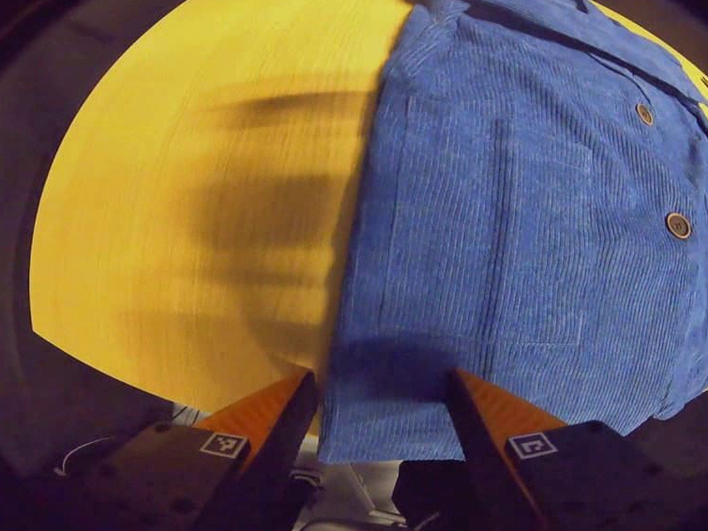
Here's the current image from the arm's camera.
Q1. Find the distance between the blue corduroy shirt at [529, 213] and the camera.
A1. The depth is 12.9 cm.

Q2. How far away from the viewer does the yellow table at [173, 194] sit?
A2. I'd estimate 15.5 cm.

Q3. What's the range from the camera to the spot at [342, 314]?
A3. Close to 13.6 cm.

